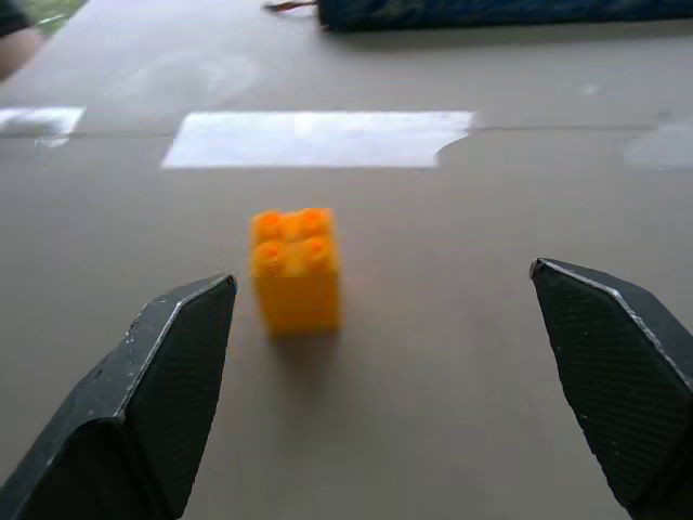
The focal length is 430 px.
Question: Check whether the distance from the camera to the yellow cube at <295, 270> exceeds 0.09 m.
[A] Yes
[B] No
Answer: [A] Yes

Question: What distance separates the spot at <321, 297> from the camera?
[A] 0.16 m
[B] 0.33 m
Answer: [A] 0.16 m

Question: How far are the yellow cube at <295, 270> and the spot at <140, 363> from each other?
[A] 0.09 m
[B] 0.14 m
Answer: [A] 0.09 m

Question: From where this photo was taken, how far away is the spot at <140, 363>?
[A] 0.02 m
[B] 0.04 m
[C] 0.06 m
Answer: [C] 0.06 m

